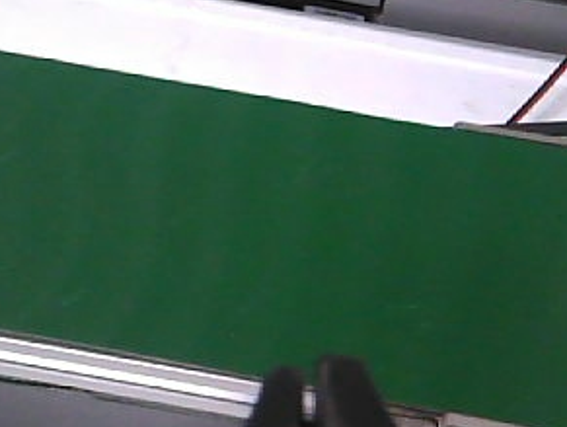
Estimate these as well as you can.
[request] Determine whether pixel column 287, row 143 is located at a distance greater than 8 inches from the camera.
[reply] yes
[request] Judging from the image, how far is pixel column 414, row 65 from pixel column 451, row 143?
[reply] 6.6 inches
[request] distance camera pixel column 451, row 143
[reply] 16.0 inches
